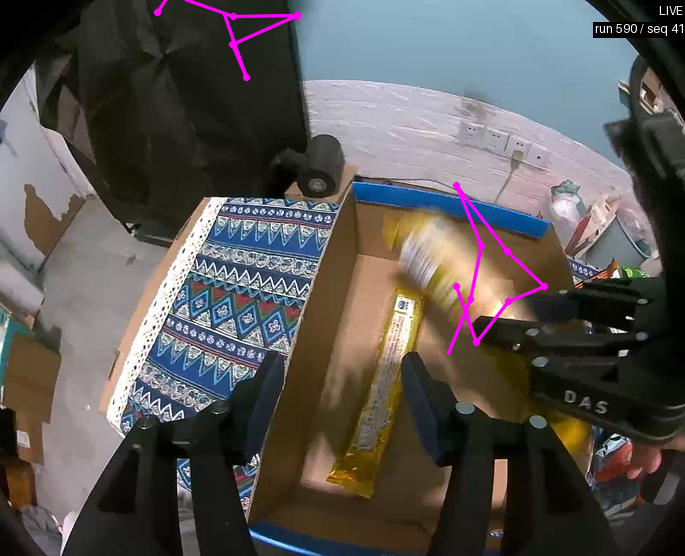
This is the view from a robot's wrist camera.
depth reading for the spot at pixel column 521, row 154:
63 centimetres
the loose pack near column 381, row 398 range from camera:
21 centimetres
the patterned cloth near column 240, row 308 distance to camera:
31 centimetres
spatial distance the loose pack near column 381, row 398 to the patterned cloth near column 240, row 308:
20 centimetres
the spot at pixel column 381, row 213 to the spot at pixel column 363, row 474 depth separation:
9 centimetres
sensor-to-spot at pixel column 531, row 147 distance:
60 centimetres
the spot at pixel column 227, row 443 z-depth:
6 centimetres
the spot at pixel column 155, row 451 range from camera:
5 centimetres
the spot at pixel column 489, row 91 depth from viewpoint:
51 centimetres
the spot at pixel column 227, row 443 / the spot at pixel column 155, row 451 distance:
2 centimetres
